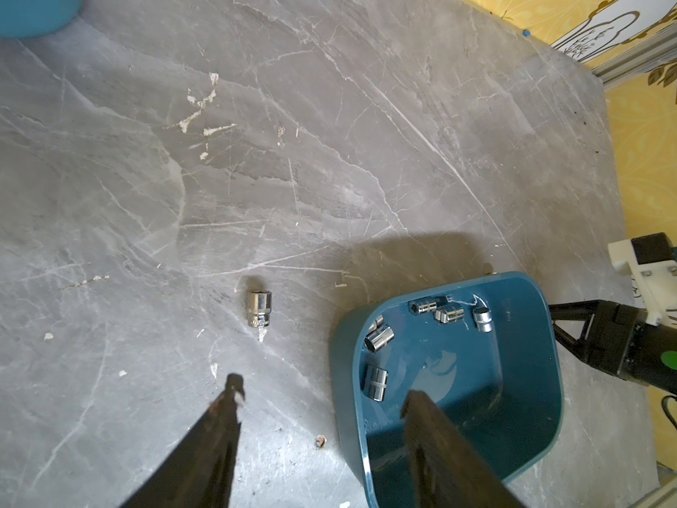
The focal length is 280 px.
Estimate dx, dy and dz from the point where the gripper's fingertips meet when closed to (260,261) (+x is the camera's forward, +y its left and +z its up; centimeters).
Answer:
(14.4, 6.1, 4.2)

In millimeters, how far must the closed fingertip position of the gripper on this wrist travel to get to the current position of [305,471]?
191

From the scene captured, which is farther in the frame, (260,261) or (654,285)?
(654,285)

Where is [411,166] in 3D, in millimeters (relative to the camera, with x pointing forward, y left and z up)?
(335, -83, 95)

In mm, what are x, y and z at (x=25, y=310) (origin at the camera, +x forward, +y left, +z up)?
(165, 199, -34)

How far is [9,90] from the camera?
6.69 inches

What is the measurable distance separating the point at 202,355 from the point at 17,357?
10.8cm

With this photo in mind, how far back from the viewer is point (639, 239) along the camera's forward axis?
0.303m

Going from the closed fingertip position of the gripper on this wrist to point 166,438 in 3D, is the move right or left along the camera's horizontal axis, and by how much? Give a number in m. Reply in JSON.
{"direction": "left", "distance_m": 0.115}

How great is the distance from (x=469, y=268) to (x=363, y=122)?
8.18 inches

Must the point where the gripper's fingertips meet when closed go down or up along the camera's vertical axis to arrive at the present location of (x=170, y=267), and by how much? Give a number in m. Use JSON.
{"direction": "up", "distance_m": 0.038}

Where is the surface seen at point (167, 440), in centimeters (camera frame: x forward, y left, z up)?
(19.6, 12.2, -12.4)

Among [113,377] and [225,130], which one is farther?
[225,130]

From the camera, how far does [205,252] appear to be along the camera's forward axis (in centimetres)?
22.0

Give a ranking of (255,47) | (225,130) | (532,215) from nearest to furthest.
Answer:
(225,130)
(255,47)
(532,215)

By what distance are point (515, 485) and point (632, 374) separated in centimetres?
18.4

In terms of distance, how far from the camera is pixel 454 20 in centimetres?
40.5

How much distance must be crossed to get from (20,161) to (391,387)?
1.106ft

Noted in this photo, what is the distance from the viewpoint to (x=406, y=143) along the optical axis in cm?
33.5

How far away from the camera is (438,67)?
37.8 cm

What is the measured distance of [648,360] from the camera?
0.275m

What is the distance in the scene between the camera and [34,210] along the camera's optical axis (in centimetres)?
17.1

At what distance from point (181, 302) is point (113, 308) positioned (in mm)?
43

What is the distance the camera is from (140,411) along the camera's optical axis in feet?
0.623

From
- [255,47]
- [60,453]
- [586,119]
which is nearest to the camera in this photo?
[60,453]

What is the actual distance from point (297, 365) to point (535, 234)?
0.389 m
